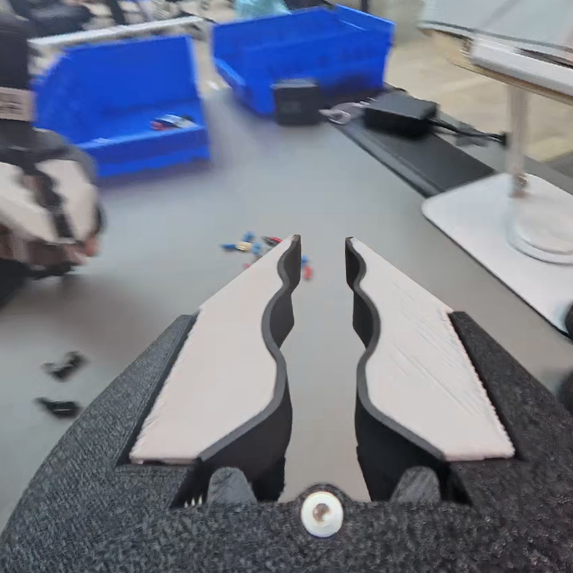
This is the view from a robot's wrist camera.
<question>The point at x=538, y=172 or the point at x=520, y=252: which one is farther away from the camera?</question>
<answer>the point at x=538, y=172</answer>
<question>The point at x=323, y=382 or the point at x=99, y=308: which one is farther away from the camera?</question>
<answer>the point at x=99, y=308</answer>
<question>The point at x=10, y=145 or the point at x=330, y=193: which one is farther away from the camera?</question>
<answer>the point at x=330, y=193</answer>
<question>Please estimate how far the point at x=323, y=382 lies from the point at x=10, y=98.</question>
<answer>33 centimeters</answer>
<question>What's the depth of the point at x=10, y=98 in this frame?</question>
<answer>31 centimeters</answer>
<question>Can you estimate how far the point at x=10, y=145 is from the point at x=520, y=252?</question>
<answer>44 centimeters</answer>
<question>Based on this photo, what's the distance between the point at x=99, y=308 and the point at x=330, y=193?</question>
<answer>28 centimeters</answer>
